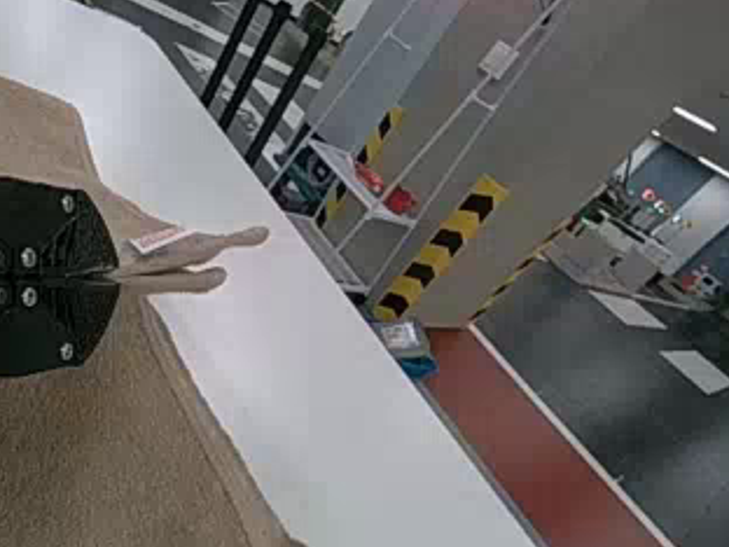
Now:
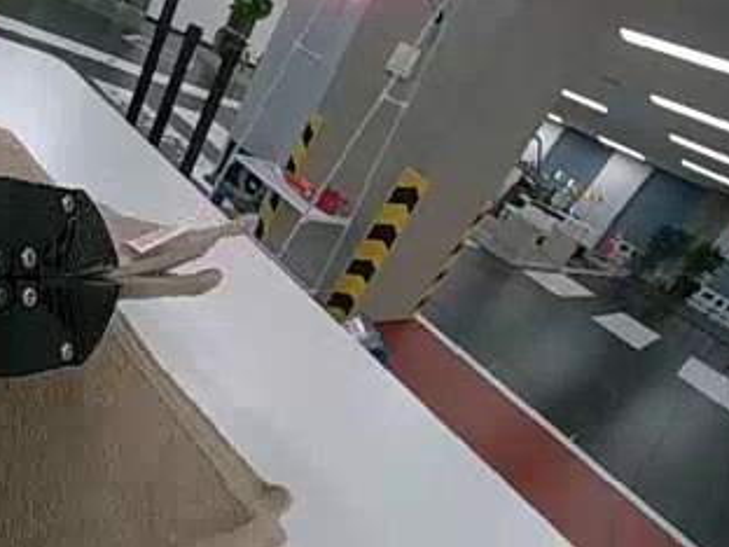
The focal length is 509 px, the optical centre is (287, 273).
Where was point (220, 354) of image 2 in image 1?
[278, 407]
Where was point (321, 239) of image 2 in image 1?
[383, 238]
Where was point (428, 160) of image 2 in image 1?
[510, 169]
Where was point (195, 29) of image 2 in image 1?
[285, 4]
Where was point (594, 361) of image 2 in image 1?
[654, 400]
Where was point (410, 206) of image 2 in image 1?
[482, 215]
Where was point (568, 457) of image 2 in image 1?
[611, 501]
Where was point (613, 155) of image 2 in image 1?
[712, 178]
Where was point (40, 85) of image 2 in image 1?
[126, 64]
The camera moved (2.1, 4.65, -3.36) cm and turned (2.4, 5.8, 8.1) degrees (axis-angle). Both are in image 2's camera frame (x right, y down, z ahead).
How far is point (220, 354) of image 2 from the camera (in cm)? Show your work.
Match in image 1: (278, 407)
Lens distortion: small
With the camera's turn undone = (278, 407) rotated by (-2.4, -5.8, -8.1) degrees = (247, 434)
Shift in y = 434 - 354 = 80 px
Pixels from centre = 434 - 273 = 161 px
Depth = (focal length × move down - pixels from centre × move ahead) / shift = (509 × 4.65 - 161 × (-3.36)) / 80 = (2366.85 - (-540.96)) / 80 = 2907.81 / 80 = 36.3 cm
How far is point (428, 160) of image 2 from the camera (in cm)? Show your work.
Match in image 1: (510, 169)
Lens distortion: small
With the camera's turn undone = (510, 169) rotated by (-2.4, -5.8, -8.1) degrees = (435, 169)
Shift in y = 169 - 160 = 9 px, too small to triangulate
Depth by eye ≈ 209.6 cm
